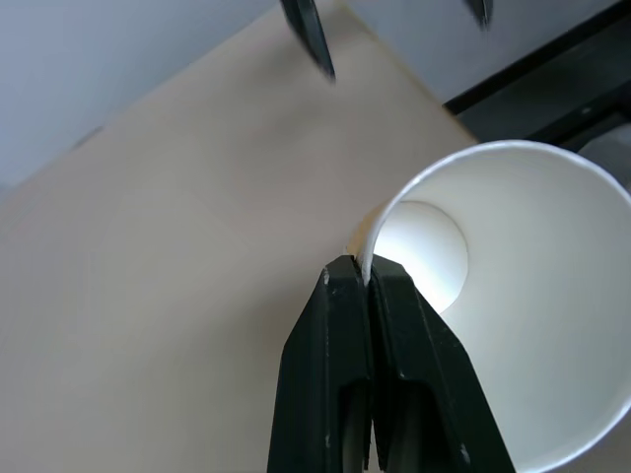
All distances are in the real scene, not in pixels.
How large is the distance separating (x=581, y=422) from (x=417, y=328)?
4.7 cm

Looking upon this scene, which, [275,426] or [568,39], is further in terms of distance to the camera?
[568,39]

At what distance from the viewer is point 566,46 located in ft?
3.261

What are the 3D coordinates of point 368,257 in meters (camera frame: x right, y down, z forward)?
(0.011, 0.004, 0.080)

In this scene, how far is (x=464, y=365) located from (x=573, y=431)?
0.130ft

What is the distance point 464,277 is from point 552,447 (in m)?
0.076

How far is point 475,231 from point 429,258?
0.064 ft

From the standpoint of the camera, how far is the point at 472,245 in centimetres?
14.3

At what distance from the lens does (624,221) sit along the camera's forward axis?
0.258ft

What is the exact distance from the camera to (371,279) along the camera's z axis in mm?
78

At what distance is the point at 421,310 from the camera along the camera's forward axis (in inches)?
2.68

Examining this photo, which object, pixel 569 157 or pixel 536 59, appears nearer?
pixel 569 157

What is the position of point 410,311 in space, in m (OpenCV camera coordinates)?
(0.017, 0.013, 0.068)

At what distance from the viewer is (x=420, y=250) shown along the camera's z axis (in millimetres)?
147

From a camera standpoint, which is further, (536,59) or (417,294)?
(536,59)

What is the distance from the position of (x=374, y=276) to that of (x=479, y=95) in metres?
1.102

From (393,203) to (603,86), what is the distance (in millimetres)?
1162

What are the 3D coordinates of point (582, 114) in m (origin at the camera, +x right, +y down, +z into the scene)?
(0.638, -0.296, 0.919)

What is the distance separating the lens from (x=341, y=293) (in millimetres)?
71

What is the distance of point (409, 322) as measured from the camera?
0.215ft

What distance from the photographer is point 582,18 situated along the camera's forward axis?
950mm
